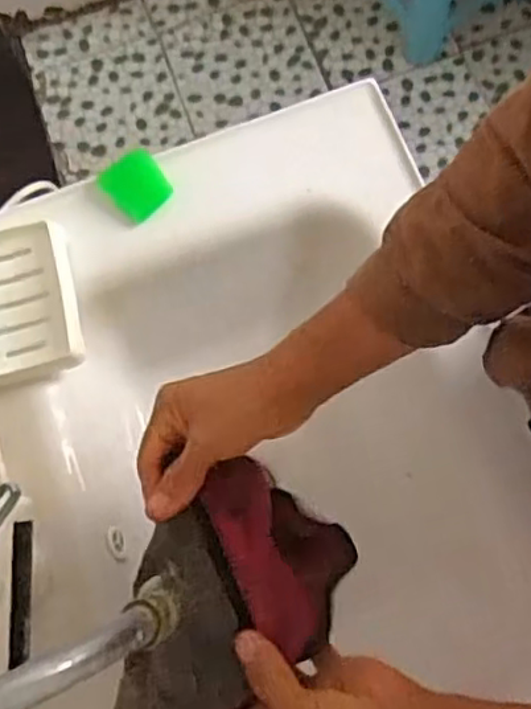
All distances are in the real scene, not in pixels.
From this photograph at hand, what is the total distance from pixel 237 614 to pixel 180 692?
0.167ft

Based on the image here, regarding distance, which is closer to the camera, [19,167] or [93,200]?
[93,200]

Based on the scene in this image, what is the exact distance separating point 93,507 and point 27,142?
4.629ft

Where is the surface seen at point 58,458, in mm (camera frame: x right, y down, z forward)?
(-168, 80, 661)

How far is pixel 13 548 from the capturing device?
54.3 cm

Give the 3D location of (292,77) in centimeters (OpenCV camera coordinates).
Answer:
(5.8, -59.7, 155.7)

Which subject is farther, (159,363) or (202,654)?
(159,363)

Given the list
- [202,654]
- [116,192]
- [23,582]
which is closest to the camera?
[202,654]

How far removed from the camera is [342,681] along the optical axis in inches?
18.94

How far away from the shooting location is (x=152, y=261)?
2.183 ft

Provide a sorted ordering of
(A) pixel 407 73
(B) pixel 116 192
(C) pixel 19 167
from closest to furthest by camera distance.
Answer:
1. (B) pixel 116 192
2. (A) pixel 407 73
3. (C) pixel 19 167

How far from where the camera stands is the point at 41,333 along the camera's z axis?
0.649 m

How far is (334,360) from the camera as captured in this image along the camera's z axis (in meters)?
0.488

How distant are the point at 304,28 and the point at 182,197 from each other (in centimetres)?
109.1

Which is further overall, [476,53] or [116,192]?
[476,53]

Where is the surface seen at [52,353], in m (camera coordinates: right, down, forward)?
(-0.172, -0.005, 0.644)

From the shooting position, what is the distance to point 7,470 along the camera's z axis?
2.107ft

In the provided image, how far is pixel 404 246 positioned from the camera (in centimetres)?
45.2

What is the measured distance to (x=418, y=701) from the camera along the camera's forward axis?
1.497 ft

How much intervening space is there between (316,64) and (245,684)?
1354 millimetres

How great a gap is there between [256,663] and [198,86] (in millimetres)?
1335

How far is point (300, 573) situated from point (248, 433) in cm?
11.3

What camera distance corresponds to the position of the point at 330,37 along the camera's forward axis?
1.535 meters
